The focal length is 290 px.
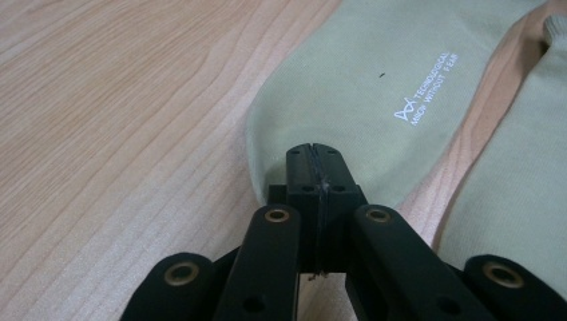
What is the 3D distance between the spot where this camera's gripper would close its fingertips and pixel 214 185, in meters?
0.037

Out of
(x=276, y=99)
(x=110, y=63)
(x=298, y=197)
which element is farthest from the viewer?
(x=110, y=63)

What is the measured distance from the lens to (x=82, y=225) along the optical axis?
108mm

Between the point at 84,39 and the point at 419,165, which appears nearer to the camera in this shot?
the point at 419,165

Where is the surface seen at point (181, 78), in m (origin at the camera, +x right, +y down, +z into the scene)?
(-0.048, -0.038, 0.134)

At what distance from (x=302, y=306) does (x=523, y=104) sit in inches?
5.00

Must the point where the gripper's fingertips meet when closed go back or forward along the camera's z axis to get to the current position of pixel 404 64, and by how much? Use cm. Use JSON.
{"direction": "forward", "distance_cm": 2.1}

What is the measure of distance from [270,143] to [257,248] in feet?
0.164

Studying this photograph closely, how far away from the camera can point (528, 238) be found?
0.104 metres

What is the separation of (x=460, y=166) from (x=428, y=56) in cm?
5.6

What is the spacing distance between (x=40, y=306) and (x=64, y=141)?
64mm

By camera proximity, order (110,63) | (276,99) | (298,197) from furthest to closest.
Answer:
(110,63) > (276,99) > (298,197)

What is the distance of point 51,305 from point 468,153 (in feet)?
0.538

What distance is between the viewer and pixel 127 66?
0.138 m

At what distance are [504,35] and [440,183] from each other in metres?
0.092

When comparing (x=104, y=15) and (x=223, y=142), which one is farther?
(x=104, y=15)

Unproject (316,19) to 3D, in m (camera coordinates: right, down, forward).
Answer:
(0.017, -0.073, 0.149)

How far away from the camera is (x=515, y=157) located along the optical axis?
0.384 ft

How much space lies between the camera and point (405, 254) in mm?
58

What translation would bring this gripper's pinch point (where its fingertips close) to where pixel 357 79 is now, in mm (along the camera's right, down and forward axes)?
(20, -40, 4)

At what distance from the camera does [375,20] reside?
14.4 cm

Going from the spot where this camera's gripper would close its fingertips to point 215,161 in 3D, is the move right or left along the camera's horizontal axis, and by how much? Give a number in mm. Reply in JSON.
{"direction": "left", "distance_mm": 37}

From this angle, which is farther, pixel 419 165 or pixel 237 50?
pixel 237 50

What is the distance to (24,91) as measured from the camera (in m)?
0.133

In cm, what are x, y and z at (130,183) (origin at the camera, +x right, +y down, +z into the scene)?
(-6.1, 0.9, 11.4)

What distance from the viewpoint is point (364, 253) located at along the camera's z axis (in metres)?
0.064

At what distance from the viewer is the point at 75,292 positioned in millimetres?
99
